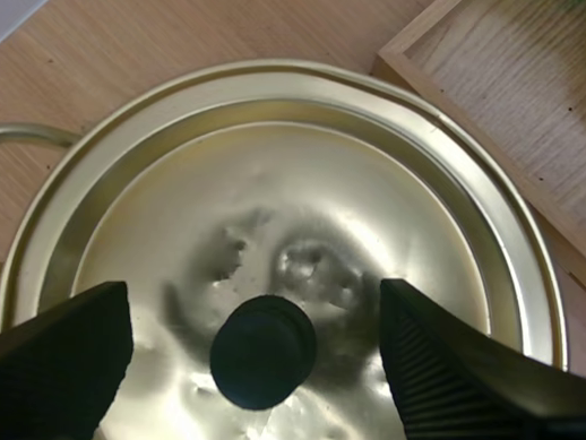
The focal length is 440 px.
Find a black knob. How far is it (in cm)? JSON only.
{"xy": [261, 351], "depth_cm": 10.6}
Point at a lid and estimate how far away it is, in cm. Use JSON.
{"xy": [304, 203], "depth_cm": 13.8}
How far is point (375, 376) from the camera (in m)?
0.128
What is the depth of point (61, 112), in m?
0.223
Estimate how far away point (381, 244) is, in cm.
13.5
